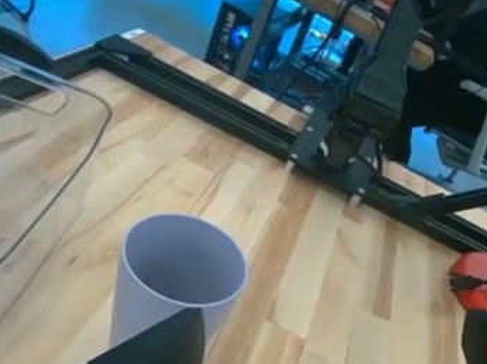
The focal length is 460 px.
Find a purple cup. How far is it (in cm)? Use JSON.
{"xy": [184, 267], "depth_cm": 32.0}
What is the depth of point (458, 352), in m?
0.524
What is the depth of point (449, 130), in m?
2.011
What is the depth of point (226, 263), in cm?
30.9
